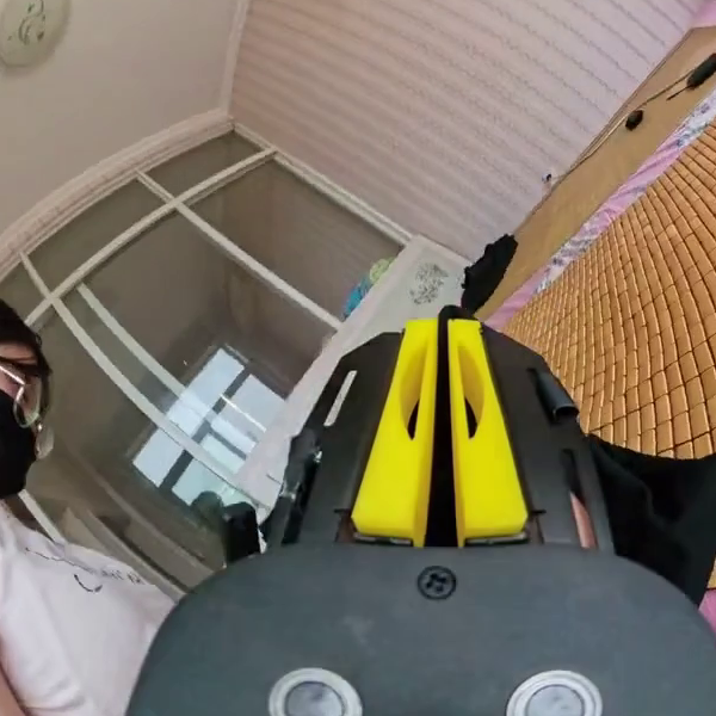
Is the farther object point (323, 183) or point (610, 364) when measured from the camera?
point (323, 183)

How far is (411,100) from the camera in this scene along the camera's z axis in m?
1.53

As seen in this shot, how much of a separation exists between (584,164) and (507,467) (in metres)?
1.65

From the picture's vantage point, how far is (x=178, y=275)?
66.84 inches

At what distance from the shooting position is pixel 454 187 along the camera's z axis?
181.5 centimetres

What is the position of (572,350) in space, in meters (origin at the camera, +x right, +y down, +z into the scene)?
(0.409, -0.007, 0.556)

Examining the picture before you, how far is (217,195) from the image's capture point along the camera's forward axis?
6.529 feet

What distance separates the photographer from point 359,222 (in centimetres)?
224.9

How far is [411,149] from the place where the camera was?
5.799ft

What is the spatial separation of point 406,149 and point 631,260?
1.72m

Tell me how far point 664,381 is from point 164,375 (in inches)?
69.36

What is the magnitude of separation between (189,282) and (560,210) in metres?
1.85

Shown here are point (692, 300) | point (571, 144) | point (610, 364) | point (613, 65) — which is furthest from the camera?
point (571, 144)

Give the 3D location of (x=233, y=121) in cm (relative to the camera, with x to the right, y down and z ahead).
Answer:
(-112.2, -184.0, 224.4)

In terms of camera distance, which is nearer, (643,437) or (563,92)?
(643,437)

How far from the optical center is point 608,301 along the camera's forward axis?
50.4 centimetres

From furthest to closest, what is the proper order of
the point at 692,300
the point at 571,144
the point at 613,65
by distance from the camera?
the point at 571,144 → the point at 613,65 → the point at 692,300

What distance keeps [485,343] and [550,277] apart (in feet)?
3.15

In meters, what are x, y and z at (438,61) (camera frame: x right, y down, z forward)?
(0.337, -1.550, 1.285)

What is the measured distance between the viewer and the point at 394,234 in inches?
88.29

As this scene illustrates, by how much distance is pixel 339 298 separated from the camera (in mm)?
1986

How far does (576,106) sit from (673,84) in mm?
682

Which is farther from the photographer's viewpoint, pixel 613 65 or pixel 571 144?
pixel 571 144
